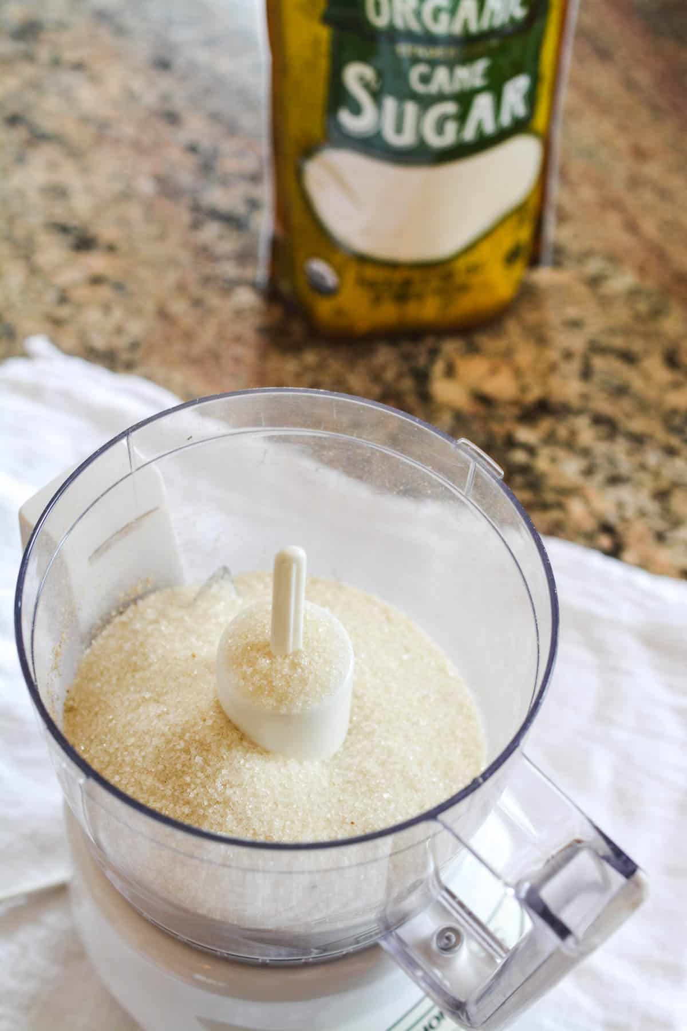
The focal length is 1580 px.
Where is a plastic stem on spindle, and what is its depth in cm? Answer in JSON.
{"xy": [287, 600], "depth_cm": 39.2}
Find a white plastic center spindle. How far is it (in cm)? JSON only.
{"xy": [287, 668], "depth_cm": 40.7}
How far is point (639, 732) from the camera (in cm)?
53.2
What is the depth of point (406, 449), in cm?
46.8
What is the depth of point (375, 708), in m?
0.442
